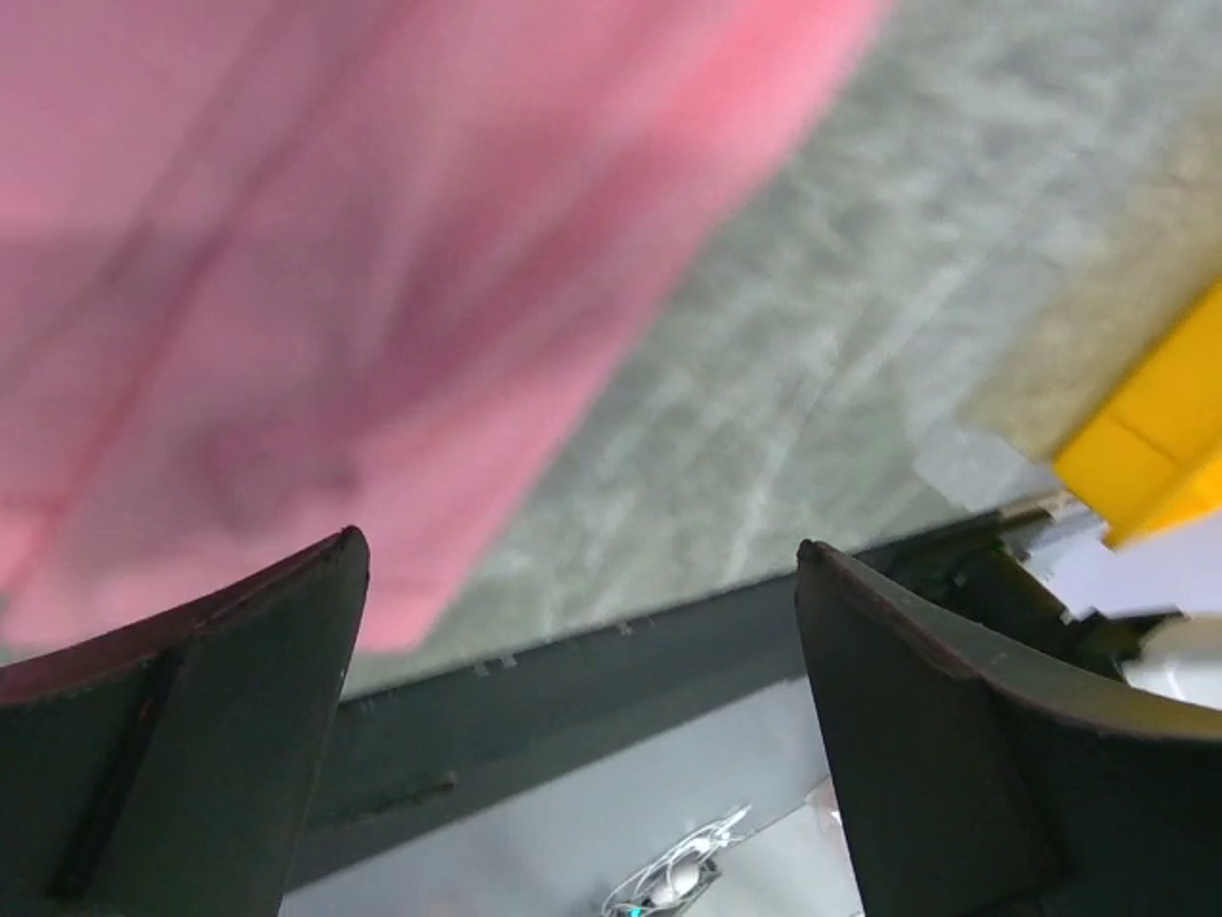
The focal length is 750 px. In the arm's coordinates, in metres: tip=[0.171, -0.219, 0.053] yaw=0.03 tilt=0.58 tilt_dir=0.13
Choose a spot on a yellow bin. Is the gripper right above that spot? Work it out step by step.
Yellow bin: pixel (1142, 463)
Where the gripper would land: (478, 418)
Gap right in the image: about 0.371 m
Gap up in the image: about -0.192 m
Image right, in the arm's axes = (cos(yaw), sin(yaw)) = (cos(0.03), sin(0.03)) = (1.000, 0.030)
Image up, in the arm's axes = (-sin(yaw), cos(yaw)) = (-0.030, 1.000)
Move = gap right * image right + gap up * image up = 0.371 * (1.000, 0.030) + (-0.192) * (-0.030, 1.000) = (0.377, -0.181) m
New position = tip + move = (0.171, -0.219) + (0.377, -0.181) = (0.548, -0.400) m
Distance to move = sqrt(0.377^2 + (-0.181)^2) = 0.418 m
Lined up (within 0.02 m)? 0.418 >= 0.02, so no
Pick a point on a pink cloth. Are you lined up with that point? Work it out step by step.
Pink cloth: pixel (337, 253)
Where the gripper would land: (478, 418)
Gap right in the image: about -0.020 m
Gap up in the image: about 0.051 m
Image right, in the arm's axes = (cos(yaw), sin(yaw)) = (cos(0.03), sin(0.03)) = (1.000, 0.030)
Image up, in the arm's axes = (-sin(yaw), cos(yaw)) = (-0.030, 1.000)
Move = gap right * image right + gap up * image up = -0.020 * (1.000, 0.030) + 0.051 * (-0.030, 1.000) = (-0.022, 0.050) m
New position = tip + move = (0.171, -0.219) + (-0.022, 0.050) = (0.149, -0.169) m
Distance to move = sqrt((-0.022)^2 + 0.050^2) = 0.055 m
Lined up (within 0.02 m)? 0.055 >= 0.02, so no
